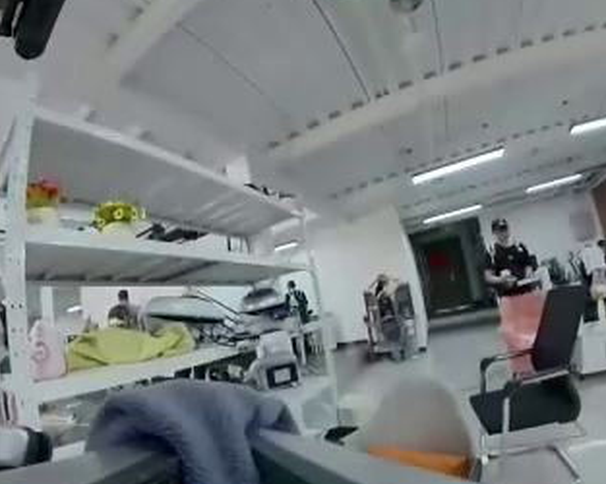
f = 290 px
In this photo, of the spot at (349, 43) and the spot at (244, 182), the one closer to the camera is the spot at (349, 43).
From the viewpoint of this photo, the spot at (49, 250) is 0.67 m away.
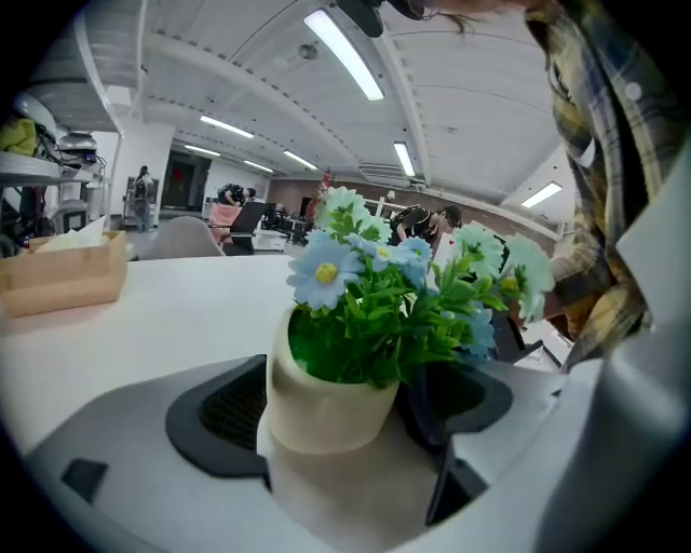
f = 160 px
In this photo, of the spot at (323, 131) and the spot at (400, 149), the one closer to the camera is the spot at (400, 149).
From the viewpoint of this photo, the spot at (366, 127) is 2.44 m away.
